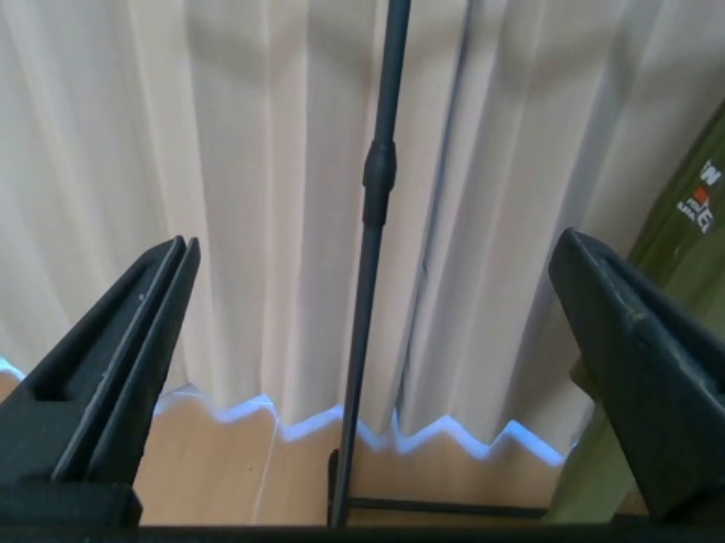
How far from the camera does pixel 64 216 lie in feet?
2.921

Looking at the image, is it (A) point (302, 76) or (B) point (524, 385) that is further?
(B) point (524, 385)

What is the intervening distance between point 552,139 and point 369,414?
2.183 feet

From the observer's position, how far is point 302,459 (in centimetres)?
108.0

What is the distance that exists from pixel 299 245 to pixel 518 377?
53.5 centimetres

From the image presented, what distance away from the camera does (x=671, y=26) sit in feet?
2.013

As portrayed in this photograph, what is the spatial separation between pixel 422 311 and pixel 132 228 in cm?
56.1

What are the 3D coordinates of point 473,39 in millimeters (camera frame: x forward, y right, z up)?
(634, 141, 297)

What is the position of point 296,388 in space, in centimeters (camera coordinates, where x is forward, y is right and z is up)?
(105.1, -14.4, -25.4)

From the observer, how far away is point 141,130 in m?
0.769

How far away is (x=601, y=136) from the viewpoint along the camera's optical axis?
2.293 feet

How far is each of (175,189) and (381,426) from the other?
0.635 meters

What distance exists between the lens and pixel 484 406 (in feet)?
3.427

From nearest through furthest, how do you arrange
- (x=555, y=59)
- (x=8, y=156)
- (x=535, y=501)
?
1. (x=555, y=59)
2. (x=8, y=156)
3. (x=535, y=501)

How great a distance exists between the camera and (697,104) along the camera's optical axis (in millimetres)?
667

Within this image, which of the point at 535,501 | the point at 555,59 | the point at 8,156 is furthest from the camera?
the point at 535,501

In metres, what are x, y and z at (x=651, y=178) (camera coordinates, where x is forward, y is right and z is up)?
(0.737, 0.424, 0.136)

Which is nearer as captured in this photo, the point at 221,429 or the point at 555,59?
the point at 555,59

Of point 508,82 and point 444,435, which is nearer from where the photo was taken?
point 508,82

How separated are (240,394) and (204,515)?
0.871 ft

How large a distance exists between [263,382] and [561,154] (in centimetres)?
77.1

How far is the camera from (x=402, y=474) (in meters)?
1.083

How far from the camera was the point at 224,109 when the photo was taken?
733 mm
